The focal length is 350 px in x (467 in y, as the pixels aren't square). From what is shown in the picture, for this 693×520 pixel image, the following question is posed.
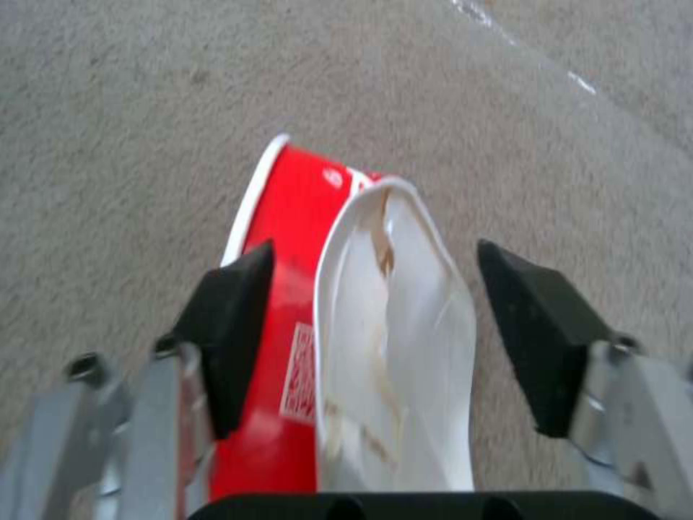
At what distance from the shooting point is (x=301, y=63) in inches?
7.49

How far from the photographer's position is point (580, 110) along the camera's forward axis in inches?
7.85

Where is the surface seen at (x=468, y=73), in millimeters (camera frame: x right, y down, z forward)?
(70, -80, 199)

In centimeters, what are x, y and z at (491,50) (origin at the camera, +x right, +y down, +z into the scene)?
(8.5, -9.3, 20.5)

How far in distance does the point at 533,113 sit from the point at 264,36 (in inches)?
6.04

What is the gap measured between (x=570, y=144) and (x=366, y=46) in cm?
12.1

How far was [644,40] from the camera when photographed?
0.735 feet

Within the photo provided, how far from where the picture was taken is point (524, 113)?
0.195m

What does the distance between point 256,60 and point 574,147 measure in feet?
0.584

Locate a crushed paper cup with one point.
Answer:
(360,347)

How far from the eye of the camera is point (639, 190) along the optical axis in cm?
18.9

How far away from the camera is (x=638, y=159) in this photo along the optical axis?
7.65 inches

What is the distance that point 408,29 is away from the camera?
203 mm

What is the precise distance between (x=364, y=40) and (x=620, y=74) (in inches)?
6.19

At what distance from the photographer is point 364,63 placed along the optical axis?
19.4cm
